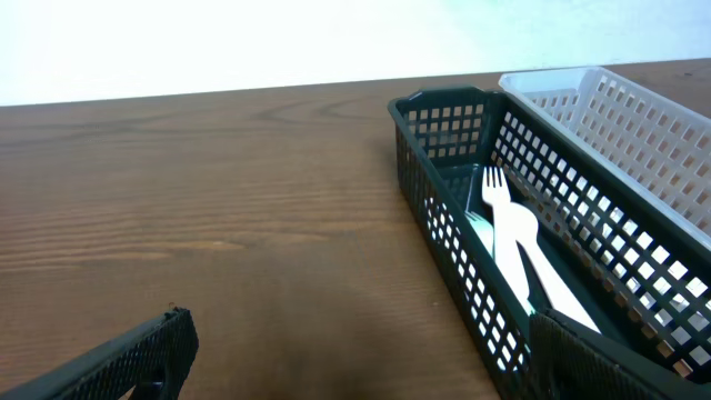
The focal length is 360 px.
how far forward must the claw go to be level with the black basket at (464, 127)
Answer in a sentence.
The fingertips would come level with the black basket at (464, 127) after a forward move of 31.0 cm.
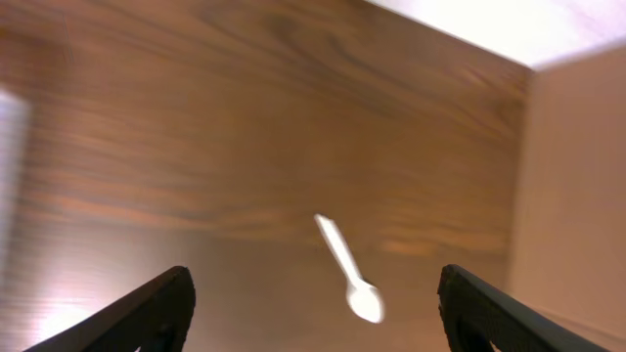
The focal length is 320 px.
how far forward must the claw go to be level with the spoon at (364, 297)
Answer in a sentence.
The fingertips would come level with the spoon at (364, 297) after a forward move of 26.0 cm.
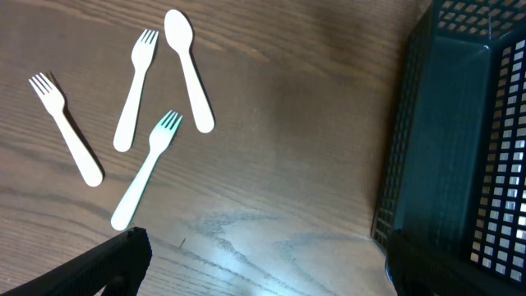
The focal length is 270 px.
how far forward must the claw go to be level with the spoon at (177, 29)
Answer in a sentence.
The fingertips would come level with the spoon at (177, 29) after a forward move of 29.9 cm.
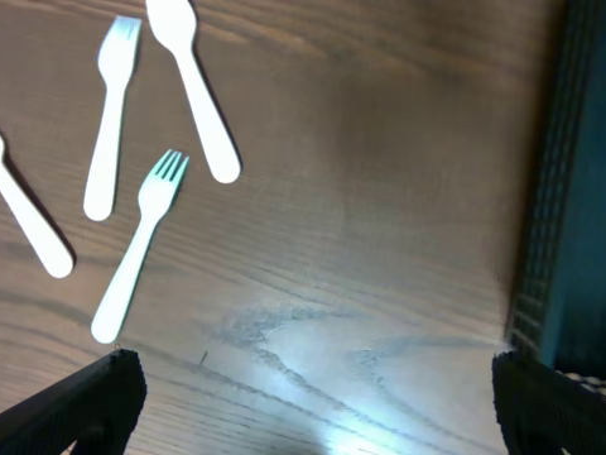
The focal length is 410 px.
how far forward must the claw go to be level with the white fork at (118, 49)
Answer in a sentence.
The fingertips would come level with the white fork at (118, 49) after a forward move of 27.4 cm.
